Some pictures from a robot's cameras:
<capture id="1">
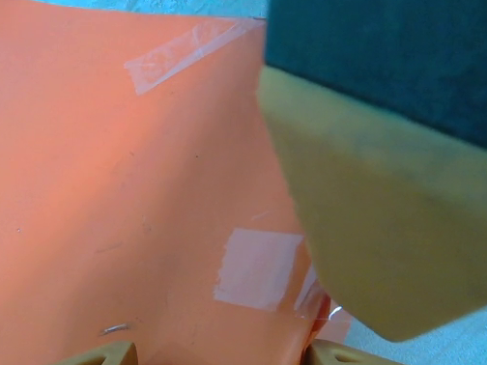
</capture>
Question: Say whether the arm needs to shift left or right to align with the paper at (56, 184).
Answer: left

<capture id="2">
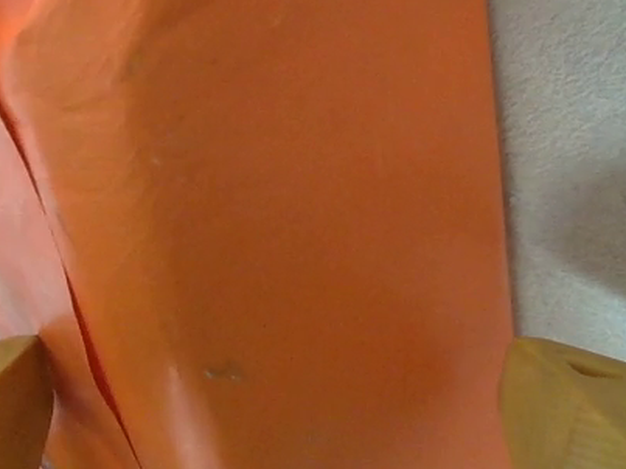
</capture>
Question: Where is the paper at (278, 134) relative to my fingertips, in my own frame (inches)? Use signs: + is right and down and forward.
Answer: +0.0, -1.5, +0.1

